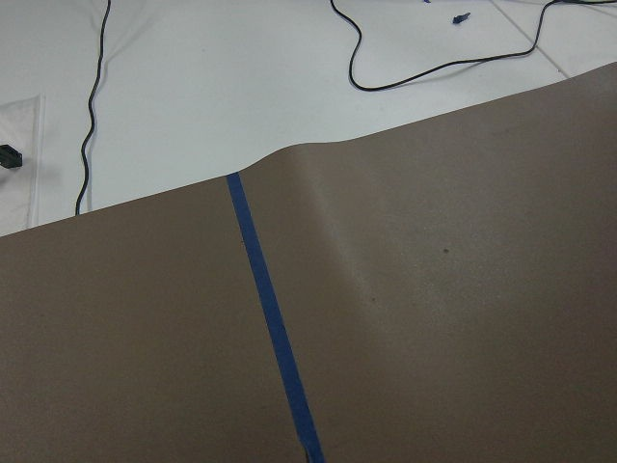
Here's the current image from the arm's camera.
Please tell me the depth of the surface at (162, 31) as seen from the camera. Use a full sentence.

The camera sees the surface at (162, 31) at a depth of 64.0 centimetres.

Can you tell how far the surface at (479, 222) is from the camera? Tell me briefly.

The surface at (479, 222) sits 30.9 centimetres from the camera.

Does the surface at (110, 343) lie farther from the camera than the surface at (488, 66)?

No

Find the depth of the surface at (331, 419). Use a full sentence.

Measured from the camera, the surface at (331, 419) is 24.6 centimetres away.

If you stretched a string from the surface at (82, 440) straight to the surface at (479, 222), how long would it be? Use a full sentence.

From the surface at (82, 440) to the surface at (479, 222) it is 28.0 centimetres.

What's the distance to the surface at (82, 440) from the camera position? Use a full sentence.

The camera is separated from the surface at (82, 440) by 25.0 centimetres.

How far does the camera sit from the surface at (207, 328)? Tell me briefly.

The camera depth at the surface at (207, 328) is 28.0 centimetres.

